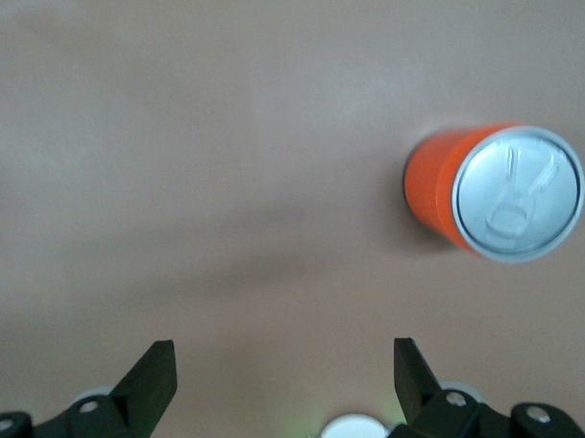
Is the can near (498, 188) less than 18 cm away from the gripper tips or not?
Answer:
No.
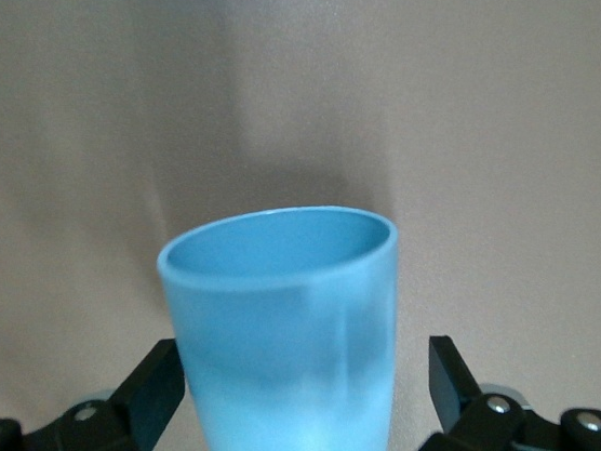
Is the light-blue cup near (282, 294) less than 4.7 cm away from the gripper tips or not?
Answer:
No.
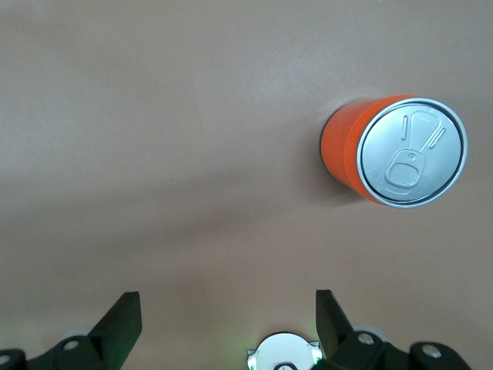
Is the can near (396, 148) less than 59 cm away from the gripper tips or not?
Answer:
Yes.
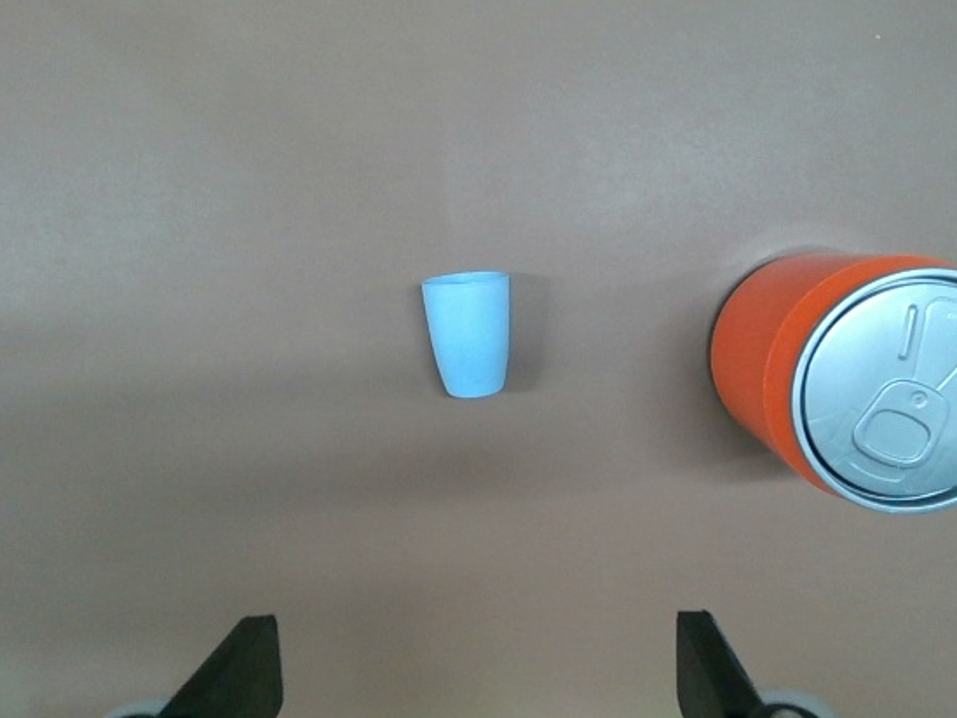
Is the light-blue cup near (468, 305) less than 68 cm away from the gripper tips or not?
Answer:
Yes.
